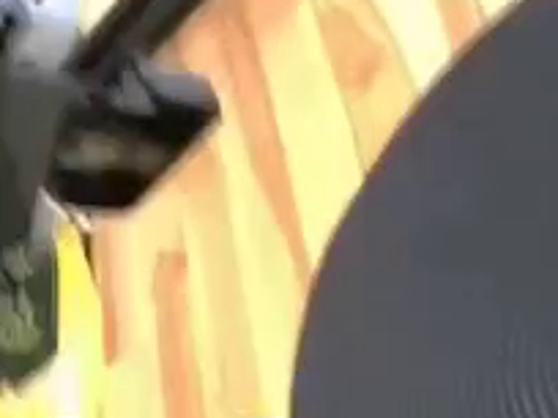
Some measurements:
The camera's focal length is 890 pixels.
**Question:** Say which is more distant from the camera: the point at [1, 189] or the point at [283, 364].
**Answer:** The point at [283, 364].

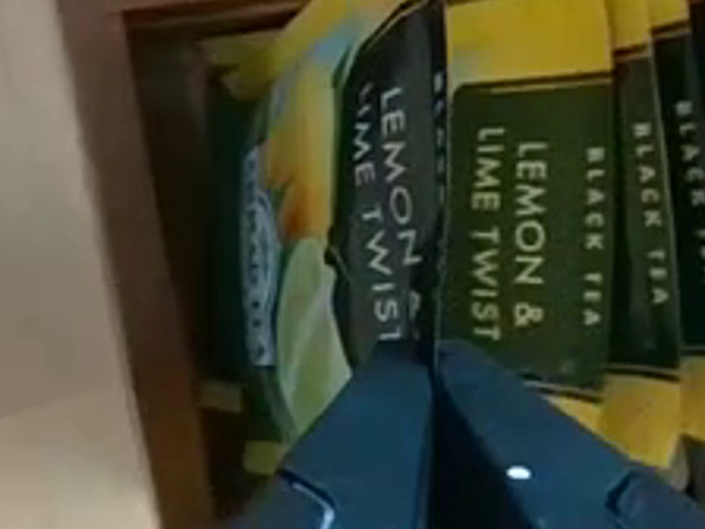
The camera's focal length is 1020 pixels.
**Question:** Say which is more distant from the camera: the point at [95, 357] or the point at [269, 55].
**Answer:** The point at [95, 357].

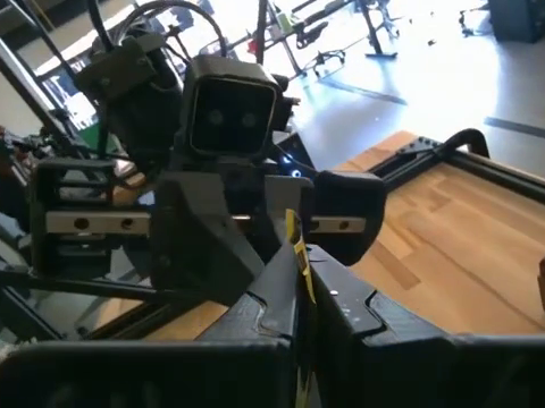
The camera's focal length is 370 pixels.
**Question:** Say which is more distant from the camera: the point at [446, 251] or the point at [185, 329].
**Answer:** The point at [185, 329].

